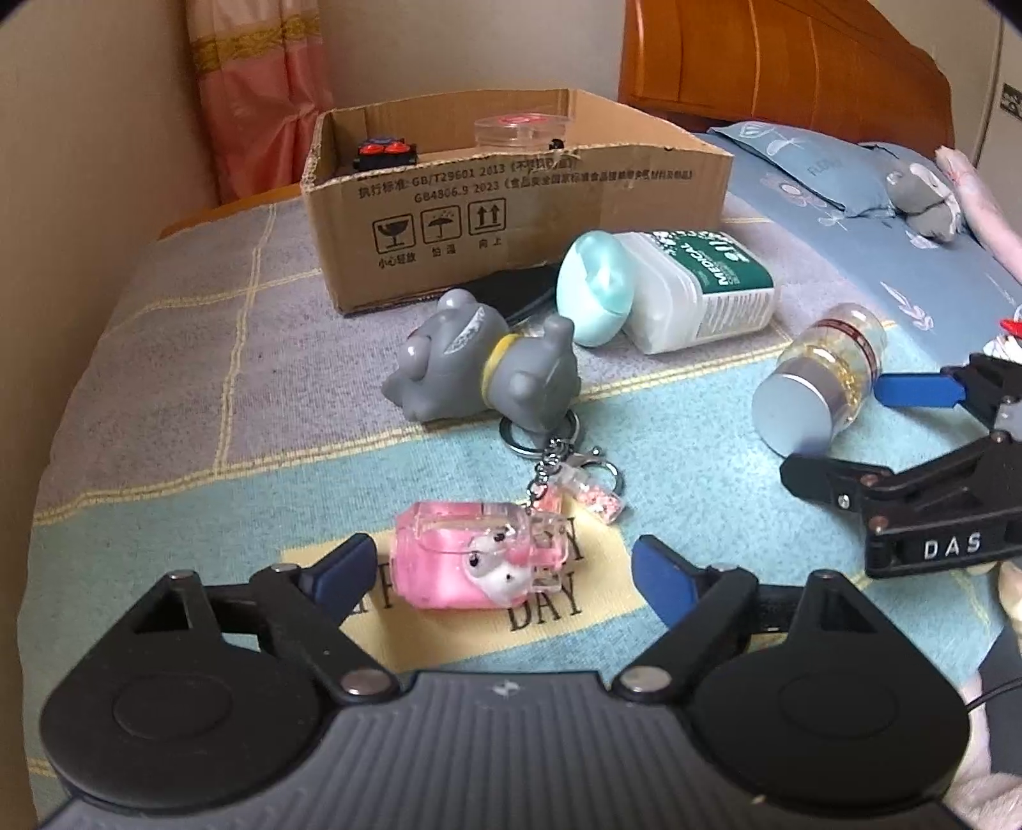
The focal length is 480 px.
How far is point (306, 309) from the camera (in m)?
0.251
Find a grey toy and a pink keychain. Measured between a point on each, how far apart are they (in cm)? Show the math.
Grey toy: pixel (463, 364), depth: about 17.0 cm
Pink keychain: pixel (459, 554), depth: about 13.0 cm
Offset across the image: about 5.8 cm
Depth offset = 17.0 - 13.0 = 4.0 cm
Distance = sqrt(offset across the image^2 + depth offset^2) = sqrt(5.8^2 + 4.0^2) = 7.0 cm
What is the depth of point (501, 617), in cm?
14.5
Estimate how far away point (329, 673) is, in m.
0.061
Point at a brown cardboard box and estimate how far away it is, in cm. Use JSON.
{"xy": [626, 168], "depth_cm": 22.9}
